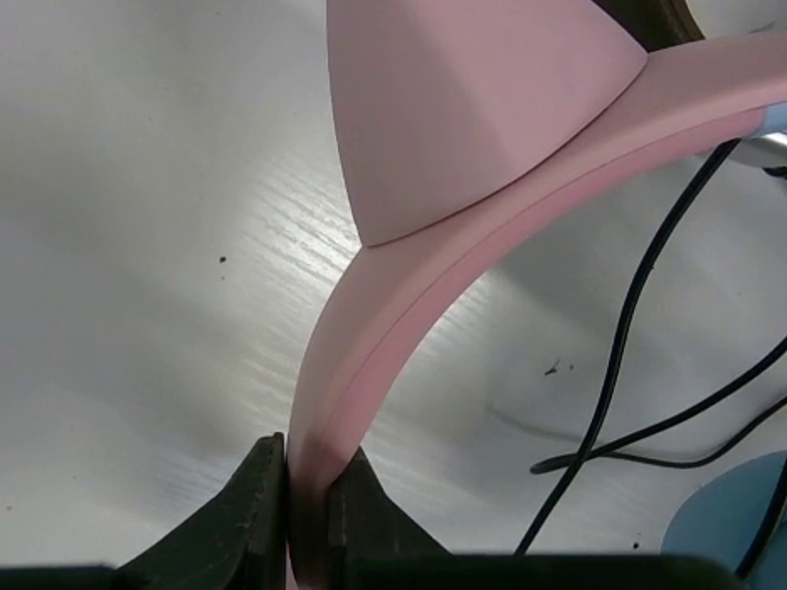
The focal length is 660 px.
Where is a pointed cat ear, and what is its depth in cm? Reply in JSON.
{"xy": [470, 69], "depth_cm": 8.9}
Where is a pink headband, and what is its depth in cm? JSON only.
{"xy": [496, 103], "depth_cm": 8.9}
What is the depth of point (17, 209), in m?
0.18
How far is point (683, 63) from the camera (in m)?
0.09
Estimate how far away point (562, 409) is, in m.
0.25
